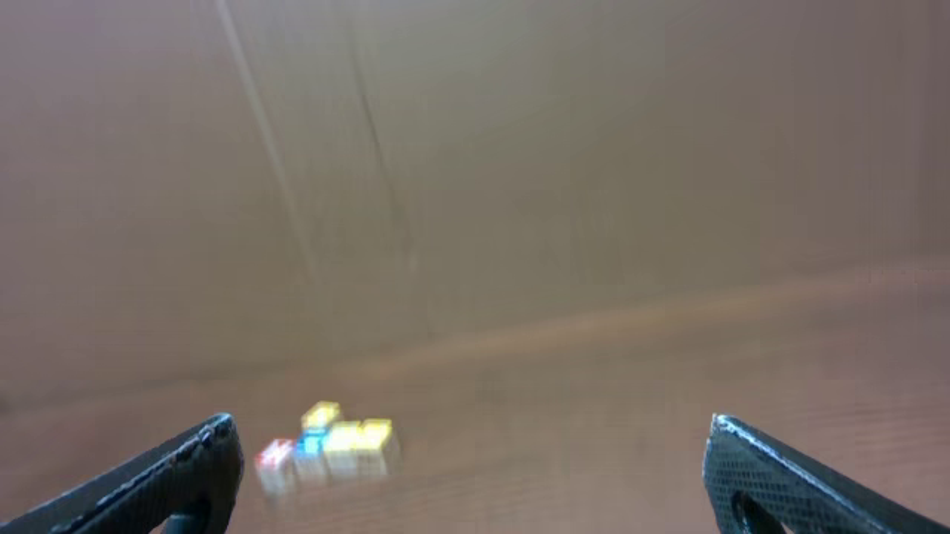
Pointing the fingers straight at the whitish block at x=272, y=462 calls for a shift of 183 mm to the left and 274 mm down.
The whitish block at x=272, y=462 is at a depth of 437 mm.
